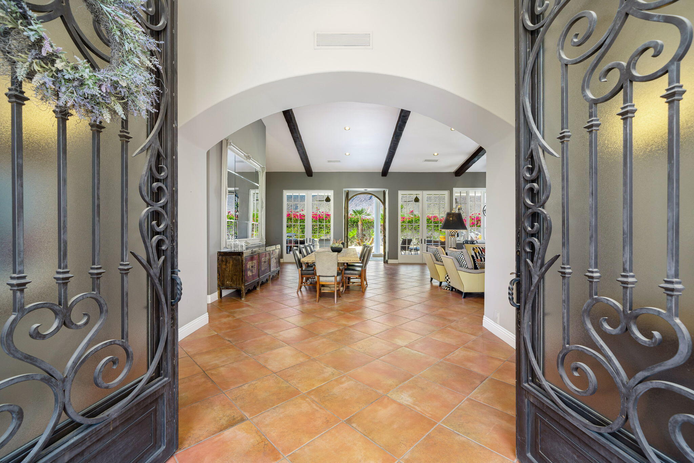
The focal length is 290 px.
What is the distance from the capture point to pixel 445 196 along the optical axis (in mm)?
10703

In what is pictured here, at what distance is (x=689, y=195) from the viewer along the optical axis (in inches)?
36.0

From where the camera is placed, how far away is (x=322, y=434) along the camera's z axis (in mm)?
1763

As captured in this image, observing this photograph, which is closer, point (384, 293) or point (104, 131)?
point (104, 131)

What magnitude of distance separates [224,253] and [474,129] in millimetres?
4217

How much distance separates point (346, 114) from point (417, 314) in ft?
16.0

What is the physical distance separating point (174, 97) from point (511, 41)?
294 cm

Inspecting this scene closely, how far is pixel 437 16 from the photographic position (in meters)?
2.63

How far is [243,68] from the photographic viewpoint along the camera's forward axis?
265 centimetres

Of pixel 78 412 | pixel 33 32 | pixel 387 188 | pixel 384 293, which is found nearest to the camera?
pixel 33 32

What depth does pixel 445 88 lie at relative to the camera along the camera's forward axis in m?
2.65

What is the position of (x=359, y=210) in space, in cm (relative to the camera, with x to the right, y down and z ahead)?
(63, -108, 1467)

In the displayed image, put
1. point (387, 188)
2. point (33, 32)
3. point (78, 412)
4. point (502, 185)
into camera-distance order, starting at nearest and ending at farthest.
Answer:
point (33, 32)
point (78, 412)
point (502, 185)
point (387, 188)

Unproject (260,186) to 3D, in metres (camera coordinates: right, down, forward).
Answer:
(-2.15, -1.12, 7.14)

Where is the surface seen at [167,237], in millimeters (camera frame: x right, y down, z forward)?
(-969, 35, 1562)

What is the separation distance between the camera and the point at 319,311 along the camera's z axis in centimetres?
442

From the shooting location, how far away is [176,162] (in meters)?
1.65

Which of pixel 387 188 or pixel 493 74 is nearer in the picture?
pixel 493 74

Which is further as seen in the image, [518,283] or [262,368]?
[262,368]

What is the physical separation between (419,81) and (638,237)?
2.13m

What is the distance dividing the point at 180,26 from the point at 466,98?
2782 mm

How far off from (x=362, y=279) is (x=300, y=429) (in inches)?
165

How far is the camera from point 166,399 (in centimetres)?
155
